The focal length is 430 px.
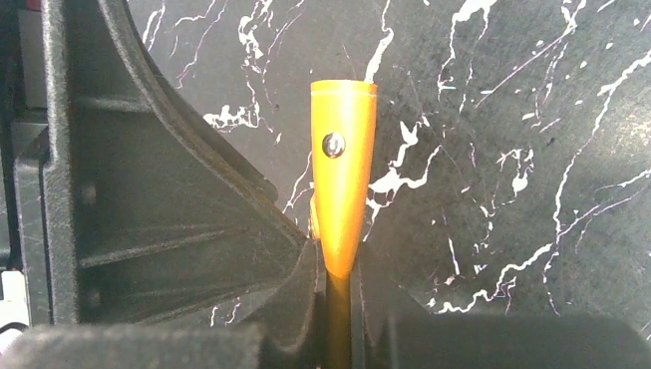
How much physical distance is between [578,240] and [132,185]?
16.2 centimetres

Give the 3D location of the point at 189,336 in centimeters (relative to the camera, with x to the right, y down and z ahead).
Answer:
(-1.0, 1.2, 3.3)

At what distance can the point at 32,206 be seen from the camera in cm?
9.8

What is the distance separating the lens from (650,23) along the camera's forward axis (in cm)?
15.3

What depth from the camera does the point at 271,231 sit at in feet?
0.469

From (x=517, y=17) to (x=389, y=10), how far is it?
0.063 meters

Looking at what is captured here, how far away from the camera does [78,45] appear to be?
94mm

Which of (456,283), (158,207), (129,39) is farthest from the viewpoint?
(456,283)

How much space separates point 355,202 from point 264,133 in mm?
170

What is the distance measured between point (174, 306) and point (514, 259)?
0.137m

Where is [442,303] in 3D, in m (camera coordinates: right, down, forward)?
(0.055, 0.057, 0.201)

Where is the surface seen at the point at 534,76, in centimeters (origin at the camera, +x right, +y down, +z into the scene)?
(8.7, -4.5, 17.6)

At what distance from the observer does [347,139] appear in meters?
0.104

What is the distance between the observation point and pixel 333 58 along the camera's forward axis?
23.6cm

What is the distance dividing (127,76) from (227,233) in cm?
5.5

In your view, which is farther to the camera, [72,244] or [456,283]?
[456,283]

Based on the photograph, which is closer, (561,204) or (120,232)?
(120,232)

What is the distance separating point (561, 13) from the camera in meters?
0.170

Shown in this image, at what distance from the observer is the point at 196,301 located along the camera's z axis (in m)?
0.136

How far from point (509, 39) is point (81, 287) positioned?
180mm

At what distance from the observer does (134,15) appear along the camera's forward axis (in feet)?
1.147

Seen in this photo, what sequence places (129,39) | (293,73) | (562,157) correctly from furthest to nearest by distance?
(293,73)
(562,157)
(129,39)

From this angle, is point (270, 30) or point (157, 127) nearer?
point (157, 127)
